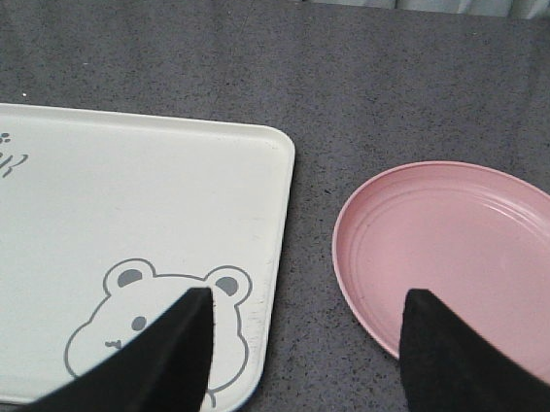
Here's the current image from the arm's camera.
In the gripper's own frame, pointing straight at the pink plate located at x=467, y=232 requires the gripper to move down.
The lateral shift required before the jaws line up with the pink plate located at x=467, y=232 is 5.0 inches to the right.
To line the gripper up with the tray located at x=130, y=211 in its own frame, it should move 5.6 inches to the left and 2.9 inches down.
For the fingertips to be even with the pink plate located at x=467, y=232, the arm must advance 9.8 inches.
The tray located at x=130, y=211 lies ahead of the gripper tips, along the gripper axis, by 10.3 inches.
